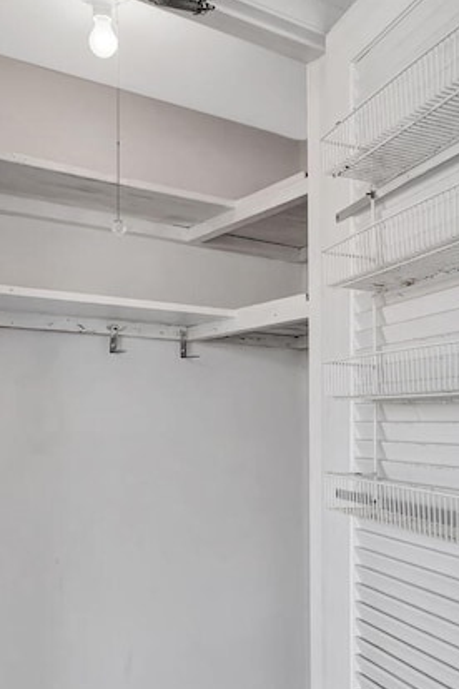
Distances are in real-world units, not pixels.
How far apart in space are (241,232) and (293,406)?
657 mm

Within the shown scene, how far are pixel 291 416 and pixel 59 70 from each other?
52.9 inches

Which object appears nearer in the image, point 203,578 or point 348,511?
point 348,511

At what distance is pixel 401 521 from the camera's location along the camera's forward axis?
1.23 m

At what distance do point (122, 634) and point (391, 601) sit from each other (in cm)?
110

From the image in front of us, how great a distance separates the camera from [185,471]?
231 cm

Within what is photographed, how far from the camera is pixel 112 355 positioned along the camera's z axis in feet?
7.28

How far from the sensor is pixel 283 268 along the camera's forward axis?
2.65 meters

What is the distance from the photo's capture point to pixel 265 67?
7.18 feet

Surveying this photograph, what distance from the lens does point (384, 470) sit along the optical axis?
1413 mm

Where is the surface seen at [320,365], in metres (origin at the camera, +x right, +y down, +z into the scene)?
(0.22, 0.06, 1.70)

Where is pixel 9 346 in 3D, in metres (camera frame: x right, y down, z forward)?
(-0.63, 0.02, 2.06)

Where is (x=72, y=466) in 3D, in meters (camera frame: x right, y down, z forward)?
(-0.47, 0.38, 2.12)

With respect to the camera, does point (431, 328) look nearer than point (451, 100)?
No

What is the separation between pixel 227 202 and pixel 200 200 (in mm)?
78

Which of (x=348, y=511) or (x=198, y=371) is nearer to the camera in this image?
(x=348, y=511)

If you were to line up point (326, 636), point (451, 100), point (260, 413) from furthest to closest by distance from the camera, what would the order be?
1. point (260, 413)
2. point (326, 636)
3. point (451, 100)

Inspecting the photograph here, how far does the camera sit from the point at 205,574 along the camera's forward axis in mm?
2311

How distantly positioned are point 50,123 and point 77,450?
3.21 feet

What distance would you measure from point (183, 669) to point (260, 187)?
170 cm

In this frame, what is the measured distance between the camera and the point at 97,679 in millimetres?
2077

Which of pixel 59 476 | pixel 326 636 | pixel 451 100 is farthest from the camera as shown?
pixel 59 476

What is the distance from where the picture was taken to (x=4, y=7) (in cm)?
191
